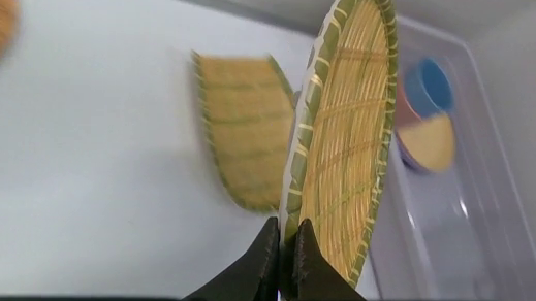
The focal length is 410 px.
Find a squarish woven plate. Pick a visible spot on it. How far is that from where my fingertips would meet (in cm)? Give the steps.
Where the fingertips would meet: pixel (289, 224), depth ≈ 14.9 cm
Squarish woven plate: pixel (247, 97), depth ≈ 52.9 cm
Ahead = object depth - fingertip depth = 52.9 - 14.9 = 38.0 cm
Right of the fingertips ≈ -7.0 cm
Down from the fingertips ≈ -12.3 cm
Straight-line distance = √(ahead² + right² + down²) = √(38.0² + (-7.0)² + (-12.3)²) = 40.5 cm
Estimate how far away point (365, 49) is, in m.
0.190
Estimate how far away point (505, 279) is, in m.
0.806
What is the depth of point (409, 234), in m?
0.535
